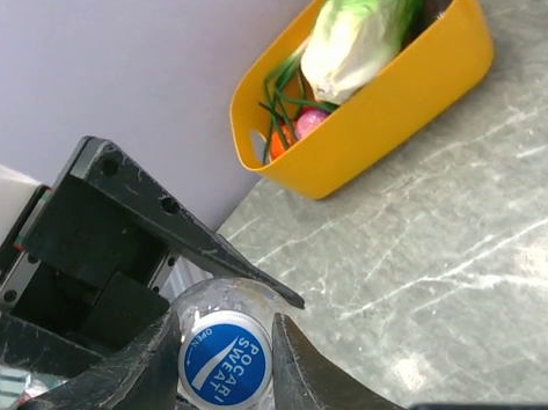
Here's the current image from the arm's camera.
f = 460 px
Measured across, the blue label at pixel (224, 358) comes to 1.0 inches.
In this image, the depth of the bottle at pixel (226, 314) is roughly 5.5 inches.
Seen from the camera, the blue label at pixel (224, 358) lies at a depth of 5.4 inches.
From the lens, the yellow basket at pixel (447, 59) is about 18.1 inches away.
